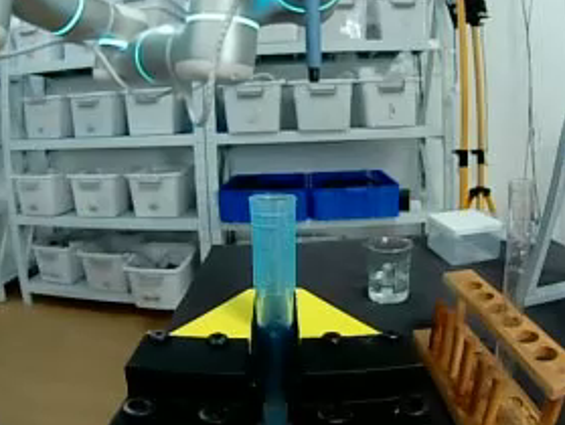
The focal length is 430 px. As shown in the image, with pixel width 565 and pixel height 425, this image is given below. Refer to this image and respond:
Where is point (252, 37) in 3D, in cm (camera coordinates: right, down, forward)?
(-4.0, -22.8, 52.5)

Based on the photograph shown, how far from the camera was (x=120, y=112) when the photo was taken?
2067mm

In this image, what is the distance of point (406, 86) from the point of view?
72.65 inches

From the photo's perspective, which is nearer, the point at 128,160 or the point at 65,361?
the point at 65,361

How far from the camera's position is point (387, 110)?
1.89 m

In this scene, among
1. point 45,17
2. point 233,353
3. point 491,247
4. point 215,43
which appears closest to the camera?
point 233,353

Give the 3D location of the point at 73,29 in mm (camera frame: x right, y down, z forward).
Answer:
(-373, -311, 640)

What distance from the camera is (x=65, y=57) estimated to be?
1.94 meters

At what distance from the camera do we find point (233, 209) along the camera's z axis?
203.2 centimetres

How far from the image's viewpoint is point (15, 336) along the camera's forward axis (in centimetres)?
180.1

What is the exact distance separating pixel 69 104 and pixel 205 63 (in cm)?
189.7

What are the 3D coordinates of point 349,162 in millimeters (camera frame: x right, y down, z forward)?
(398, -291, 2514)

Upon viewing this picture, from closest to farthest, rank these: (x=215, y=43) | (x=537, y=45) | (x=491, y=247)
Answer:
(x=215, y=43), (x=491, y=247), (x=537, y=45)

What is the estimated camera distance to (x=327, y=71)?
2209 mm

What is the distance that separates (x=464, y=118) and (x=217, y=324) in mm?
1952

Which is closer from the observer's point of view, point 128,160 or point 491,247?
point 491,247

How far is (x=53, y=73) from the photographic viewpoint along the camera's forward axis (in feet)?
7.21

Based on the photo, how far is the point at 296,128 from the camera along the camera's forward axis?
1998 millimetres

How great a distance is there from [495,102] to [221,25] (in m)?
2.43

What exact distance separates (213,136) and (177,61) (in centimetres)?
145.5

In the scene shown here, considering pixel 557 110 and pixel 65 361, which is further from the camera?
pixel 557 110

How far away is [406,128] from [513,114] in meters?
1.07

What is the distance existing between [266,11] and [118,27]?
37.5 cm
